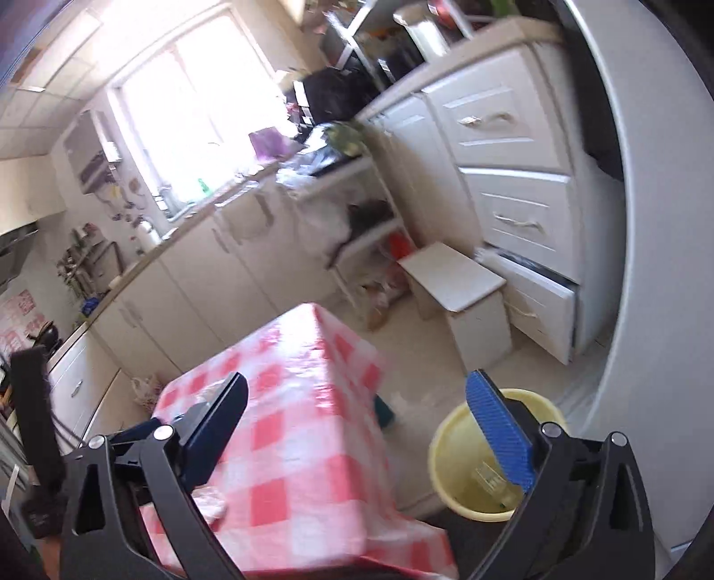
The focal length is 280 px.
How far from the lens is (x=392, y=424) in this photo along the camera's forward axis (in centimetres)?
73.0

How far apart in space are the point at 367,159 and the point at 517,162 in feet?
2.170

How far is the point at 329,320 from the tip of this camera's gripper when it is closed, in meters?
0.448

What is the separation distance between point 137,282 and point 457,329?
1478mm

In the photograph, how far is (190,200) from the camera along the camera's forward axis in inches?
60.71

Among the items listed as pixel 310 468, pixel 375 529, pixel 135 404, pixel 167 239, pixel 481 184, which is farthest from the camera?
pixel 135 404

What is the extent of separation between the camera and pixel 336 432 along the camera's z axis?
28.4cm

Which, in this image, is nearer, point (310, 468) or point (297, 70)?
point (310, 468)

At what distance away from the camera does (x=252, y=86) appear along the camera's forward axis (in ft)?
4.355

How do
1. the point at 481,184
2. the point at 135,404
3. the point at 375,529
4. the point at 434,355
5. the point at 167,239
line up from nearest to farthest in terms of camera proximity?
1. the point at 375,529
2. the point at 481,184
3. the point at 434,355
4. the point at 167,239
5. the point at 135,404

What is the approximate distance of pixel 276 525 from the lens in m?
0.199

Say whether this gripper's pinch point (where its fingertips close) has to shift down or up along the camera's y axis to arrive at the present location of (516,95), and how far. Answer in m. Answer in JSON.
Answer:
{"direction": "up", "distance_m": 0.352}

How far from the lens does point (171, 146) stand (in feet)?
4.440

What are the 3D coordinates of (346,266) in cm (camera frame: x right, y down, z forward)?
(-5.0, -14.6, 124.1)

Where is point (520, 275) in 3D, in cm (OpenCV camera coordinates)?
(37.0, -5.3, 54.0)

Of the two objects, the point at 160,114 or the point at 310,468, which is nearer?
the point at 310,468

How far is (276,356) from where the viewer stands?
47.0 centimetres

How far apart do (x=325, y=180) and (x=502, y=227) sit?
24.76 inches

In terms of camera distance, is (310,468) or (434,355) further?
(434,355)

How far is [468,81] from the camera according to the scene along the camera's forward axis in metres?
0.352

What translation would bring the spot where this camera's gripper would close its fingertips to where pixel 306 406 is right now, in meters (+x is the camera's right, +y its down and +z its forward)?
(-0.067, 0.104, 0.207)

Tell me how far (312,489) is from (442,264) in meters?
0.706

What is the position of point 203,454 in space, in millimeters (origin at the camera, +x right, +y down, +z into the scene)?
(-50, 50, 68)

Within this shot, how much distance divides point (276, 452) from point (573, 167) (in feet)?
1.926

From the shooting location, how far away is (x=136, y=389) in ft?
3.732

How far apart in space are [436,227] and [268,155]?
107.3 cm

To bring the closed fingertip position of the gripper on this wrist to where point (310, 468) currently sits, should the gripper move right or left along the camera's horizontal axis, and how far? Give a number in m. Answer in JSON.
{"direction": "left", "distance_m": 0.050}
